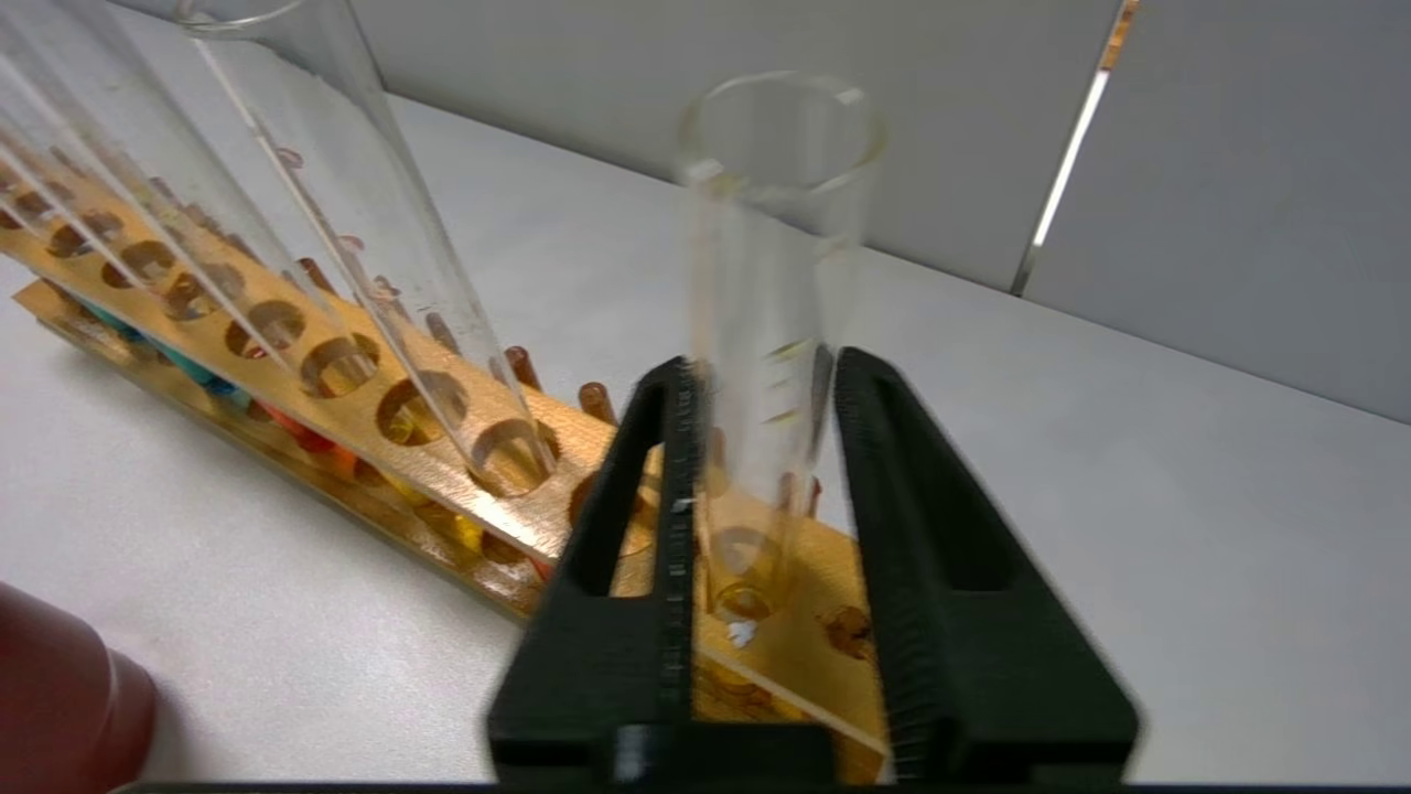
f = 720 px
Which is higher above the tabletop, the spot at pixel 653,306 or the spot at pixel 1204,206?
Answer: The spot at pixel 1204,206
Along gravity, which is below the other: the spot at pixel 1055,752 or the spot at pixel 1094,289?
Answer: The spot at pixel 1094,289
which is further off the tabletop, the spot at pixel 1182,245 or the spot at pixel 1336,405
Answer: The spot at pixel 1182,245
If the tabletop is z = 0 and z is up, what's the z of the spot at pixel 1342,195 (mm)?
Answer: 79 millimetres
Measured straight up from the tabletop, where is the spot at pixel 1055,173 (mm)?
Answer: 60 millimetres
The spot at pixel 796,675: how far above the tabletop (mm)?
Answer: 86 millimetres
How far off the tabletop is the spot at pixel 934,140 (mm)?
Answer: 60 millimetres
